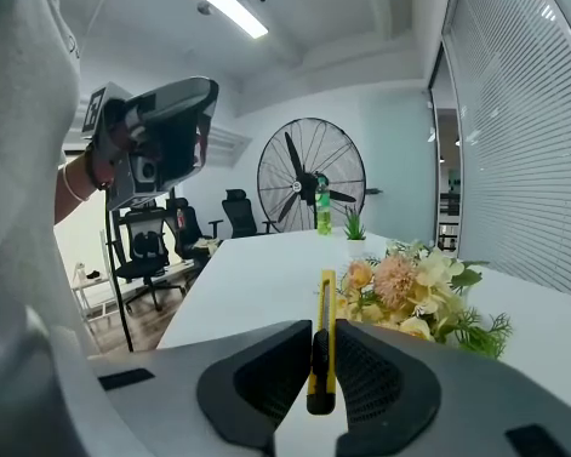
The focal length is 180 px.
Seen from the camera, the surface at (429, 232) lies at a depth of 185.8 cm.
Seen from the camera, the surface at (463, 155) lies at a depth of 89.9 cm.
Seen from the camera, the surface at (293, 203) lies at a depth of 120.4 cm.
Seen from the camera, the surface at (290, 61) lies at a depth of 247.6 cm.
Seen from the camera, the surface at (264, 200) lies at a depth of 133.7 cm.
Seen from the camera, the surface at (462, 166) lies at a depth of 93.2 cm.
